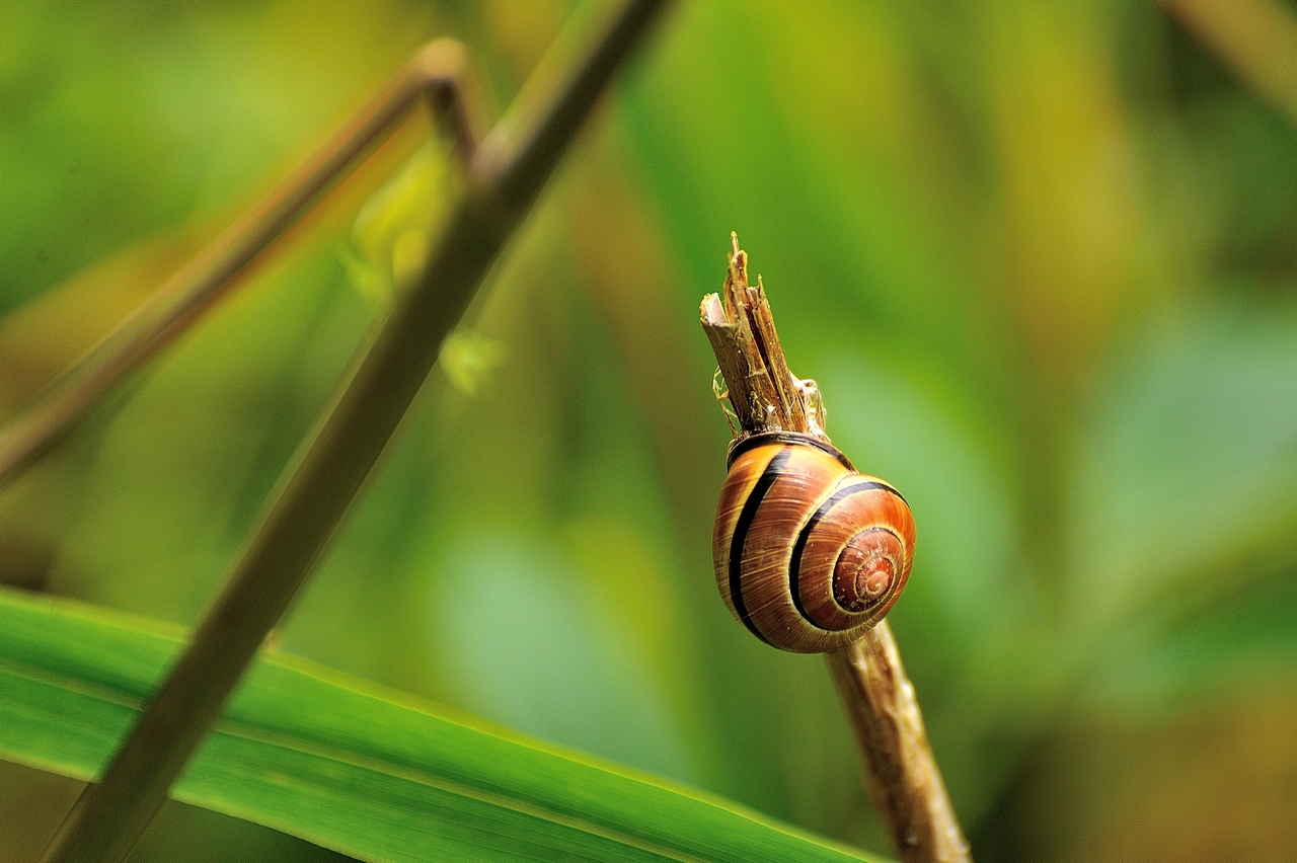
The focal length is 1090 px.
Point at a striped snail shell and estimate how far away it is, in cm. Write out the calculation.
Pixel: (809, 543)
Edges: (759, 435), (850, 641)
Span in pixels = √((850 - 759)² + (641 - 435)²) = 225 px
Actual span ≈ 2.0 cm
Distance = focal length · actual span / span in pixels = 1090 · 2.0 / 225 = 9.7 cm
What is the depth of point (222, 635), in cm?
6.4
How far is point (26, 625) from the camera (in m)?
0.081
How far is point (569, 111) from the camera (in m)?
0.058
